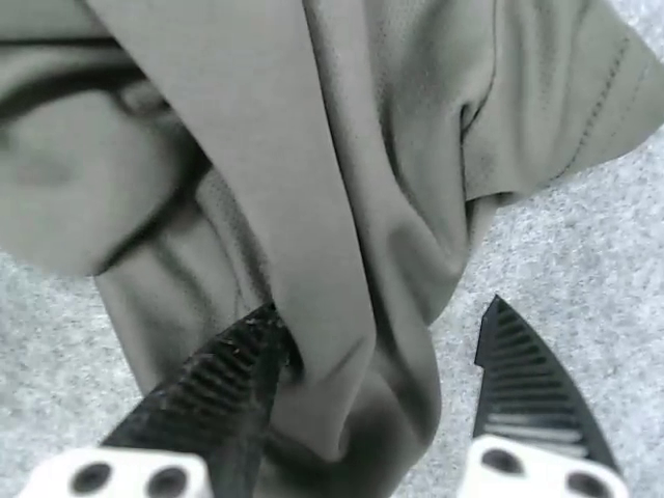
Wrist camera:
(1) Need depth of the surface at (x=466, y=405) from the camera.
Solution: 17.7 centimeters.
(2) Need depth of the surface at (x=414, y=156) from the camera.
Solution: 14.0 centimeters.
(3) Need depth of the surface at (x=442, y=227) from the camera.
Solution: 14.5 centimeters.
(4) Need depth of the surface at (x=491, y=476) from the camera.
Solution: 7.1 centimeters.
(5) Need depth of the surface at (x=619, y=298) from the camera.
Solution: 16.6 centimeters.
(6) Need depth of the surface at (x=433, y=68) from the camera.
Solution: 13.4 centimeters.
